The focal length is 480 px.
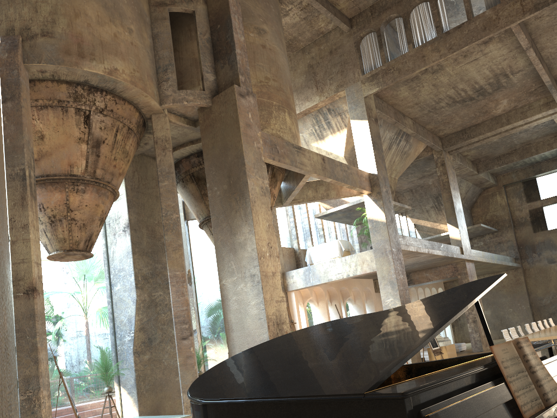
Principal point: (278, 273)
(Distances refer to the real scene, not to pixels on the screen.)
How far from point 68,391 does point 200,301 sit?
4293 cm

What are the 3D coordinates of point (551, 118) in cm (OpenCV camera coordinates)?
(1094, -623, 1917)

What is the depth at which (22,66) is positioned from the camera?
7.45 meters

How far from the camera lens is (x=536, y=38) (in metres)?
14.4

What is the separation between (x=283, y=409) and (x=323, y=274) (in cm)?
1513

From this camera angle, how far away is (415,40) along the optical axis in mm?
14483

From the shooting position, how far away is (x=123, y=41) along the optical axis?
28.0 ft

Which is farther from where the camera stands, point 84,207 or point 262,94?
point 262,94

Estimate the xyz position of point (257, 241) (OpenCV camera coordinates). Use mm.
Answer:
(-384, -582, 8761)

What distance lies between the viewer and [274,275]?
353 inches

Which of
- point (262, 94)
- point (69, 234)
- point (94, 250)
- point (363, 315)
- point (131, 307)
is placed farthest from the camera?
point (94, 250)

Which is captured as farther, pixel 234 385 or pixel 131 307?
pixel 131 307

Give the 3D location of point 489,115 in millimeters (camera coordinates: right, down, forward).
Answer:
(8524, -6409, 19332)

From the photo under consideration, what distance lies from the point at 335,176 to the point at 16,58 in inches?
324

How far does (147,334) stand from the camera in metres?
11.0

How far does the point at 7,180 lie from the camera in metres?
7.08

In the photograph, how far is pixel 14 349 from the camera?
988 millimetres

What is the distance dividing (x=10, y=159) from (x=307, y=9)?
11264 mm

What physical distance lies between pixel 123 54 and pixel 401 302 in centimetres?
985

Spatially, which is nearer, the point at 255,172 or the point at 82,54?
the point at 82,54

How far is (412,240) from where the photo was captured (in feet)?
54.0

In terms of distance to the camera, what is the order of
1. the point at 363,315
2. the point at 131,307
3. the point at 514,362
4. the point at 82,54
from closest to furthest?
the point at 514,362
the point at 363,315
the point at 82,54
the point at 131,307

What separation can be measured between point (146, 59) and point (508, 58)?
11.9 m
